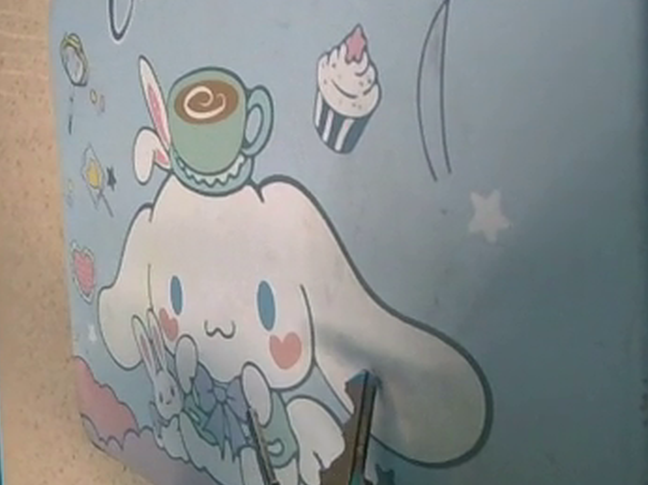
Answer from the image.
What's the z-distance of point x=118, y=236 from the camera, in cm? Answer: Approx. 15.9 cm.
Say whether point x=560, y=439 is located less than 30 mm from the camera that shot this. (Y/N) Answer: N.
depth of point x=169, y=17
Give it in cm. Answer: Approx. 12.9 cm.
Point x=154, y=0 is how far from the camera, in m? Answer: Approx. 0.134 m.
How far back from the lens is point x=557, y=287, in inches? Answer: Approx. 2.8 in.
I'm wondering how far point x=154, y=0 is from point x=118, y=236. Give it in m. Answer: Approx. 0.051 m.
